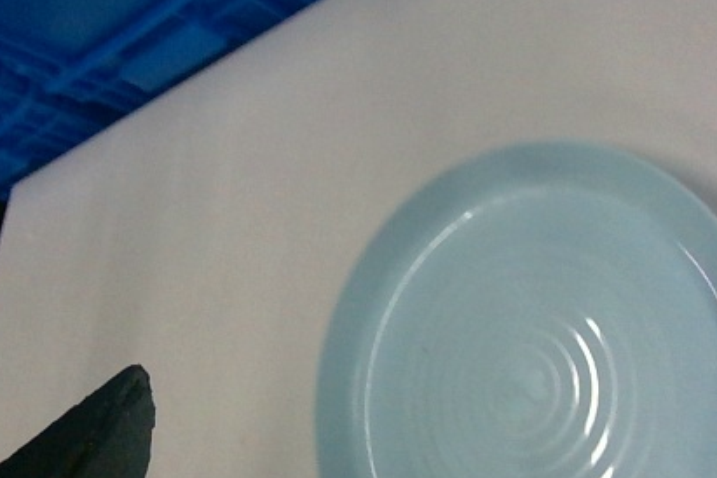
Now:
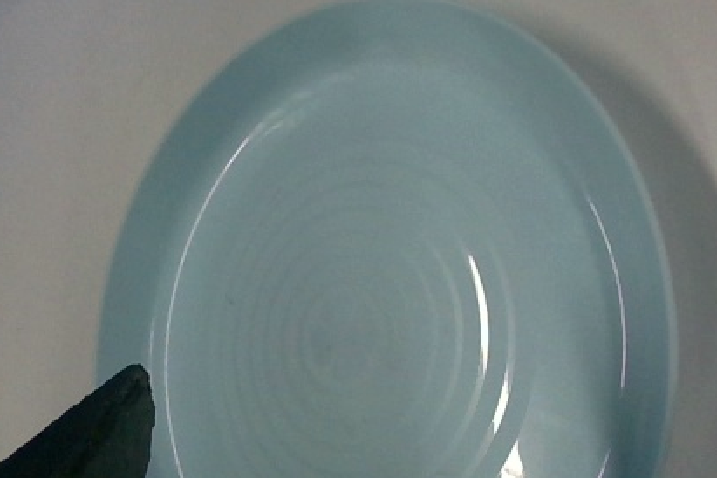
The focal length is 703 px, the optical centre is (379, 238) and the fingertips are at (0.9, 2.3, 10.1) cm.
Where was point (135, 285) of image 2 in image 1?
[349, 326]
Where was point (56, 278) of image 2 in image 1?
[272, 309]
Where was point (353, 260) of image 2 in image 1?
[527, 331]
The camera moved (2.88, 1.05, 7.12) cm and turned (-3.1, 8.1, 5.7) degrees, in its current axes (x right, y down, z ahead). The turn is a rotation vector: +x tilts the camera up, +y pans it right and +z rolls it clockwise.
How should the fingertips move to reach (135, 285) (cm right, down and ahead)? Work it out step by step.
Match in image 1: (349, 326)
Lens distortion: small
With the camera's turn undone = (349, 326) rotated by (3.1, -8.1, -5.7) degrees = (256, 296)
Parallax in x = 256 - 135 = 121 px
Pixels from centre = 256 - 379 = -123 px
Depth = (focal length × move right - pixels from centre × move ahead) / parallax = (703 × 2.88 - (-123) × 7.12) / 121 = (2024.64 - (-875.76)) / 121 = 2900.4 / 121 = 24.0 cm
Right of the camera = (x - centre x) × depth / focal length = (135 - 379) × 24.0 / 703 = -8.3 cm
Down from the camera = (y - centre y) × depth / focal length = (285 - 238) × 24.0 / 703 = 1.6 cm
From the fingertips = (right, down, depth) - fingertips = (-8.3, 1.6, 24.0) - (0.9, 2.3, 10.1) = (-9.2, -0.7, 13.9) cm
Would the fingertips close on that exact spot? no
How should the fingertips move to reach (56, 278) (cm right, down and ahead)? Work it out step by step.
Match in image 1: (272, 309)
Lens distortion: small
With the camera's turn undone = (272, 309) rotated by (3.1, -8.1, -5.7) degrees = (174, 288)
Parallax in x = 174 - 56 = 118 px
Pixels from centre = 174 - 379 = -205 px
Depth = (focal length × move right - pixels from centre × move ahead) / parallax = (703 × 2.88 - (-205) × 7.12) / 118 = (2024.64 - (-1459.6)) / 118 = 3484.24 / 118 = 29.5 cm
Right of the camera = (x - centre x) × depth / focal length = (56 - 379) × 29.5 / 703 = -13.6 cm
Down from the camera = (y - centre y) × depth / focal length = (278 - 238) × 29.5 / 703 = 1.7 cm
From the fingertips = (right, down, depth) - fingertips = (-13.6, 1.7, 29.5) - (0.9, 2.3, 10.1) = (-14.5, -0.6, 19.4) cm
Would the fingertips close on that exact spot? no
